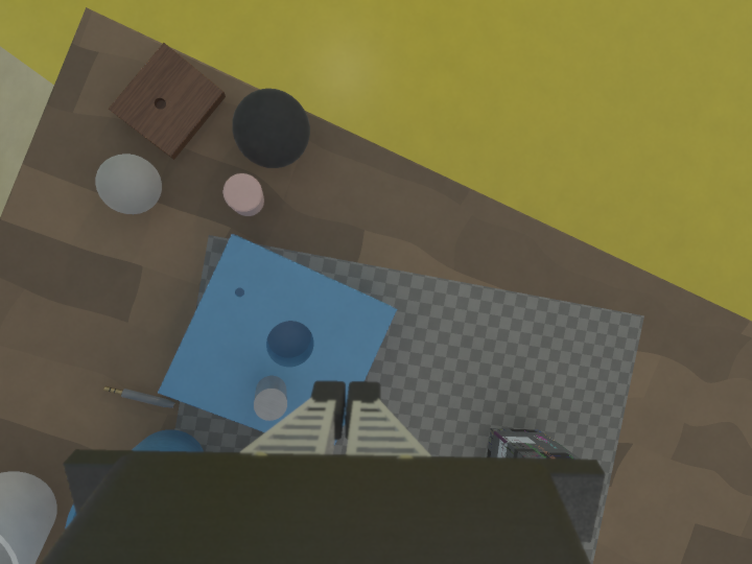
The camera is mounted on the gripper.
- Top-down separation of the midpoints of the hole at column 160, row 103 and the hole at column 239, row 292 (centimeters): 15.0 cm
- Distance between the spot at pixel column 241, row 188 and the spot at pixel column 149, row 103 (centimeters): 10.3 cm
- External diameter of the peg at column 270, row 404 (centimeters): 2.3 cm
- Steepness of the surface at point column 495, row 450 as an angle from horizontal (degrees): 90°
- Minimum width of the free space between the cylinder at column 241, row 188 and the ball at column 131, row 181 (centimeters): 4.7 cm
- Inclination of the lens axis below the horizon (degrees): 78°
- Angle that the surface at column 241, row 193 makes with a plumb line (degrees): 90°
